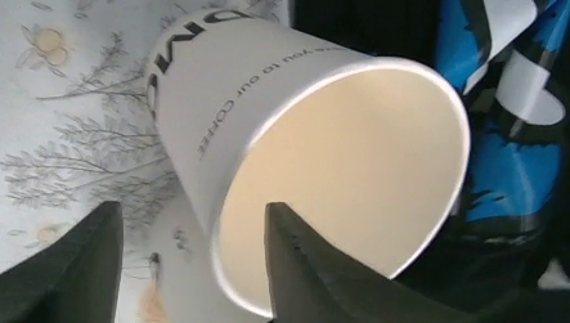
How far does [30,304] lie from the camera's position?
0.247ft

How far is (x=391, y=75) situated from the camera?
167mm

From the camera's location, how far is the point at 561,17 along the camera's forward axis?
23.0 cm

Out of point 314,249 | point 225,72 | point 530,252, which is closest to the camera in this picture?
point 314,249

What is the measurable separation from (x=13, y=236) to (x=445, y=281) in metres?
0.210

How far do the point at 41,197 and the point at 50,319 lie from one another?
0.585 ft

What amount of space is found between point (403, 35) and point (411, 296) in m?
0.164

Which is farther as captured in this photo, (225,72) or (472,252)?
(472,252)

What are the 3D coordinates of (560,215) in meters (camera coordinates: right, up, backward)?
(0.152, -0.030, -0.335)

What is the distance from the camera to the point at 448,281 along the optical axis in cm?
29.1

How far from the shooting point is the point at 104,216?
12.5cm

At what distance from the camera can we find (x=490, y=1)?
0.218 meters

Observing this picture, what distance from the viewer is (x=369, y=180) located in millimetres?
208

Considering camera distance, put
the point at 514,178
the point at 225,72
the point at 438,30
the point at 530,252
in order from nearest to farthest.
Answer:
the point at 225,72 < the point at 438,30 < the point at 514,178 < the point at 530,252

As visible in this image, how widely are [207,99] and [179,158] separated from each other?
2.3cm

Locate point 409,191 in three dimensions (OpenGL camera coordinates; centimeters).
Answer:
(4.2, -1.0, -19.9)

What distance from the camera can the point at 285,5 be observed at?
0.828ft

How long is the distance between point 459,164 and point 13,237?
19.0 cm

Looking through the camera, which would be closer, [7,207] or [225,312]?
[225,312]

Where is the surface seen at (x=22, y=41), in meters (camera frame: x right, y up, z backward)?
(-0.102, 0.047, -0.201)

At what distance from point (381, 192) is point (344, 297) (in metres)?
0.123

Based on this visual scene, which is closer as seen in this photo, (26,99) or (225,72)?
(225,72)

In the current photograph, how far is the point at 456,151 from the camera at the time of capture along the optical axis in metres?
0.184
